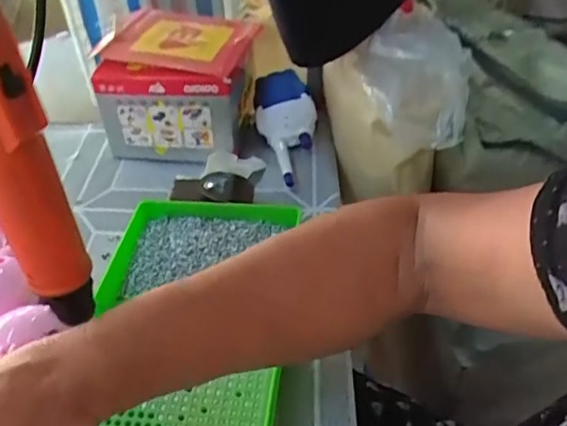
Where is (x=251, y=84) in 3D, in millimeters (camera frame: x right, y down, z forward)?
(-34, -140, 610)

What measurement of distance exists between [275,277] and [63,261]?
11.3cm

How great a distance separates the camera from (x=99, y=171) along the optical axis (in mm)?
600

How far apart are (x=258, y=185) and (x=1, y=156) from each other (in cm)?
34.3

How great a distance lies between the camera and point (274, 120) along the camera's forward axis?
575 millimetres

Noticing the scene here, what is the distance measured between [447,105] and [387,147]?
98mm

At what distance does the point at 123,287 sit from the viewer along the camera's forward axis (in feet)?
1.49

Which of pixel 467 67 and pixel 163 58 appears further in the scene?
pixel 163 58

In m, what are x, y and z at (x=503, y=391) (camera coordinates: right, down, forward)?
(0.271, 0.220, 0.692)

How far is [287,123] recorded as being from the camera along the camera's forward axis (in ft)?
1.85

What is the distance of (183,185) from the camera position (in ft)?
1.70

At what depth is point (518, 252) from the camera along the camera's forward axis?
0.28 metres

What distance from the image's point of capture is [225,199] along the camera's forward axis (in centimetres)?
49.6

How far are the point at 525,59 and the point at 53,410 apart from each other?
645mm

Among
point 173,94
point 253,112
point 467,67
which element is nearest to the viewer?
point 467,67

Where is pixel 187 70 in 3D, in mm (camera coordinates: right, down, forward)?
(-90, -133, 527)

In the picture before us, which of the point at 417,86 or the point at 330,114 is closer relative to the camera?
the point at 417,86

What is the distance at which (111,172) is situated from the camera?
0.60 m

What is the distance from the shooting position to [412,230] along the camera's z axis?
32.9 centimetres

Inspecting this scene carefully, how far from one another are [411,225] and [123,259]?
250mm

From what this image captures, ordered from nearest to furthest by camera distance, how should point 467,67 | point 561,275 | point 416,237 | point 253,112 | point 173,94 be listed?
point 561,275, point 416,237, point 467,67, point 173,94, point 253,112

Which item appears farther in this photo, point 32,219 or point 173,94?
point 173,94

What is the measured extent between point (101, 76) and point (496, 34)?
17.85 inches
